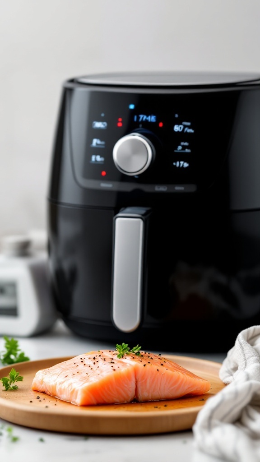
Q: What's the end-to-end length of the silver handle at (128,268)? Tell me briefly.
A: The longest side of the silver handle at (128,268) is approximately 0.140 m.
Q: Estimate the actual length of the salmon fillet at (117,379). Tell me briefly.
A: In real life, the salmon fillet at (117,379) is about 0.169 m long.
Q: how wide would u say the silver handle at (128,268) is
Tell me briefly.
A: Measured across, the silver handle at (128,268) comes to 0.034 m.
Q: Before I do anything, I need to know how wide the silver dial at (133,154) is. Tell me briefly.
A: Side to side, the width of the silver dial at (133,154) is about 0.048 m.
